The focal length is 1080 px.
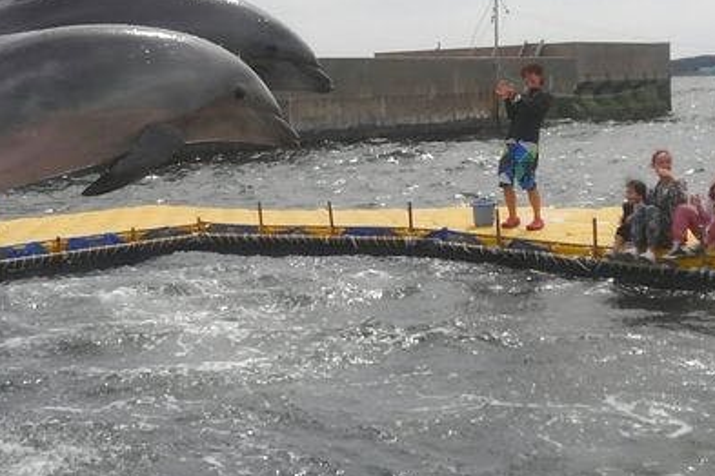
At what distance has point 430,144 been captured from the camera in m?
48.5

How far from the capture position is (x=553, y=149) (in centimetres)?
4350

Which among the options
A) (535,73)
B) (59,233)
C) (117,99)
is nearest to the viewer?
(117,99)

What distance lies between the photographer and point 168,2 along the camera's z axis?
5809 mm

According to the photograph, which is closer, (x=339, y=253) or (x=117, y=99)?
(x=117, y=99)

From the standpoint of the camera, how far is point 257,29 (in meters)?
6.13

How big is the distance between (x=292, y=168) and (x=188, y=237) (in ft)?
68.3

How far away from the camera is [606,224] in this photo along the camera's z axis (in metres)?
15.4

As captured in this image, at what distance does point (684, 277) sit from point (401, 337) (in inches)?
148

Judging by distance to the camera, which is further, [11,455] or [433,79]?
[433,79]

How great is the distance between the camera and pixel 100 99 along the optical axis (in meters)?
4.95

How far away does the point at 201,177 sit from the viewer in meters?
34.9

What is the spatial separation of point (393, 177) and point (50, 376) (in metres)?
23.8

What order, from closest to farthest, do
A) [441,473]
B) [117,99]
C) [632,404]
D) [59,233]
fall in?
[117,99] → [441,473] → [632,404] → [59,233]

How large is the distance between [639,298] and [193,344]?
524 cm

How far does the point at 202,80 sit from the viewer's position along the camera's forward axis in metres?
5.23

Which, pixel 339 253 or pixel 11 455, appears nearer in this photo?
pixel 11 455

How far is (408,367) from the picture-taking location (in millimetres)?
10584

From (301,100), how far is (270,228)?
2841 centimetres

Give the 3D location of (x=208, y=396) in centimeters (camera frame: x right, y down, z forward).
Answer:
(-135, 144, 972)

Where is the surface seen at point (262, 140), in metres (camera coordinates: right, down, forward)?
(-0.49, -0.50, 5.52)

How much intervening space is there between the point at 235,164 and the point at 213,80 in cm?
3426

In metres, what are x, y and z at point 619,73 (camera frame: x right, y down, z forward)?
(16.24, -10.26, 68.14)
